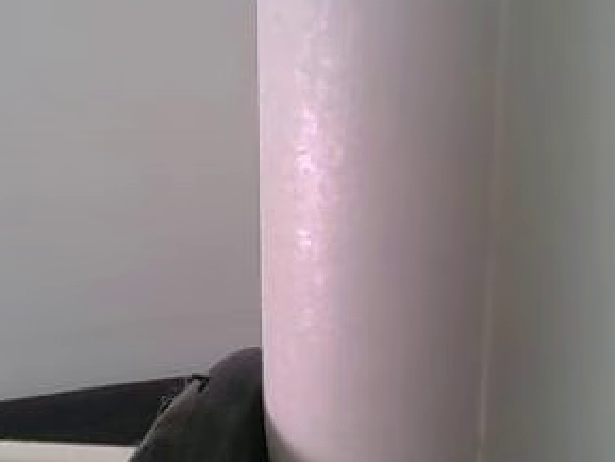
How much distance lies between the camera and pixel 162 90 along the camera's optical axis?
561 mm

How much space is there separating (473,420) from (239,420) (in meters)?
0.02

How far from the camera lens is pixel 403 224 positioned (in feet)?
0.20

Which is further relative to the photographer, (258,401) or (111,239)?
(111,239)

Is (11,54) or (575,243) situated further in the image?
(11,54)

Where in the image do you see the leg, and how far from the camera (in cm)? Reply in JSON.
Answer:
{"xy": [469, 224], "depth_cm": 6.1}

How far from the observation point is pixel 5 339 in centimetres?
61.1

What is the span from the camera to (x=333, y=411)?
0.07m

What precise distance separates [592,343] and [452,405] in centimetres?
1.1

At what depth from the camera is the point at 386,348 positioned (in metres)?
0.06

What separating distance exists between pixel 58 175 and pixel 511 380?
0.56 meters

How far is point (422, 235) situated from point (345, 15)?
17 millimetres

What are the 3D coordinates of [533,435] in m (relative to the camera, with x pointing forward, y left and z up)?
(0.061, -0.016, -0.015)

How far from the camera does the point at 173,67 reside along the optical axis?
557 millimetres

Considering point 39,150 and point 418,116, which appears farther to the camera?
point 39,150

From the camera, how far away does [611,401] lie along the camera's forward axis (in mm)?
63

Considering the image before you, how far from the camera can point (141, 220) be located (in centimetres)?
58.0

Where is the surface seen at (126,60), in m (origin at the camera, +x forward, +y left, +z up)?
(0.562, 0.113, 0.107)
